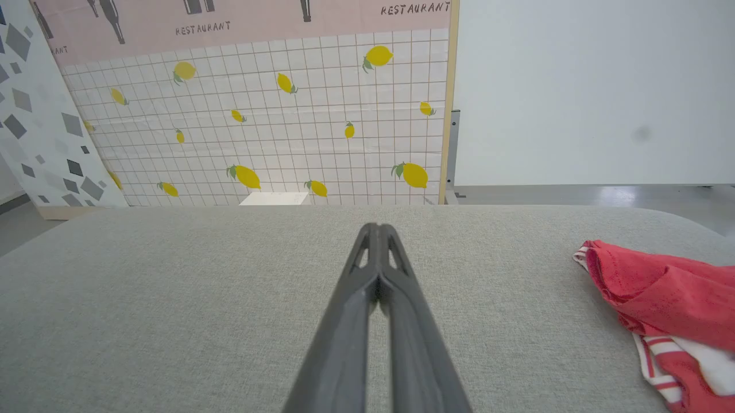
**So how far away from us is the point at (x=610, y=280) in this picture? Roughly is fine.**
24 cm

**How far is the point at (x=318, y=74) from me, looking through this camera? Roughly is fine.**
82 cm

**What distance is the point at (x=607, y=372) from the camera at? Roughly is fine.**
20 cm

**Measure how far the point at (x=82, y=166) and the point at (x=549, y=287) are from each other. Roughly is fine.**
156 cm

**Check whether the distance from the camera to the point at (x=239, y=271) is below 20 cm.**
No

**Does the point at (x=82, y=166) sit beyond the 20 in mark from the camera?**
Yes

